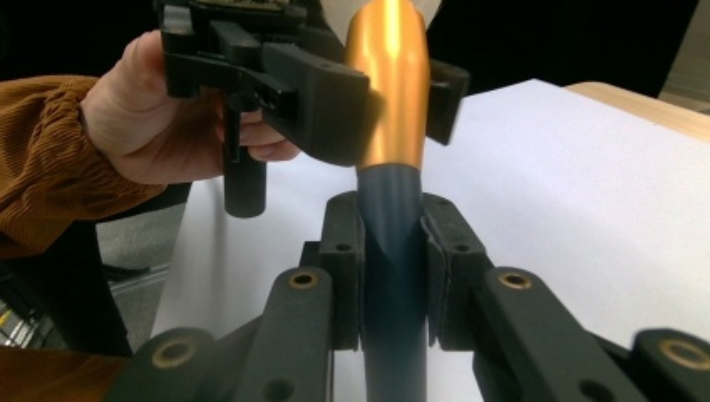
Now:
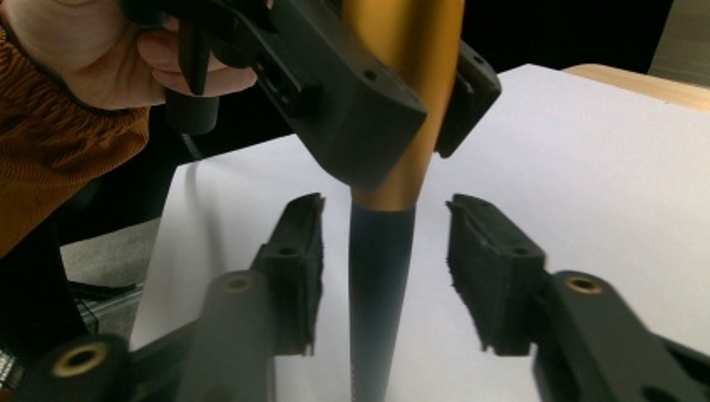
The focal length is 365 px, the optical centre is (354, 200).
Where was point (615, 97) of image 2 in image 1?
[608, 116]
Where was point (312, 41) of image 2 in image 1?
moved
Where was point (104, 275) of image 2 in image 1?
[120, 257]
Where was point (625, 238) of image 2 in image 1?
[593, 244]
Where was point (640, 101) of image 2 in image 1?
[631, 121]
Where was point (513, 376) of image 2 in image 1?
hidden
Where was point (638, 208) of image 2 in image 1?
[610, 219]
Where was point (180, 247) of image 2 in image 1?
[200, 229]
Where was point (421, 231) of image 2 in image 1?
hidden
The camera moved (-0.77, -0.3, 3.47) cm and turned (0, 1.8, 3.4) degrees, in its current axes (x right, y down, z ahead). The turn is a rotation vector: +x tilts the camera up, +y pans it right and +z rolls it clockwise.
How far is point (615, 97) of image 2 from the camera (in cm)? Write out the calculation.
Same point in image 1: (608, 116)
Lens distortion: small
Corrected for the turn = (608, 116) rotated by (0, -1.8, -3.4) degrees = (586, 103)
Disparity in x = 586 - 615 = -29 px
Pixels from centre = 586 - 354 = 232 px
Depth = (focal length * move right - pixels from centre * move ahead) / disparity = (365 * (-0.77) - 232 * 3.47) / (-29) = (-281.05 - 805.04) / (-29) = -1086.09 / (-29) = 37.5 cm
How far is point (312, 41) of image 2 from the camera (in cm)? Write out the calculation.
Same point in image 1: it moved, so can't triangulate
Estimated depth ~ 7.1 cm
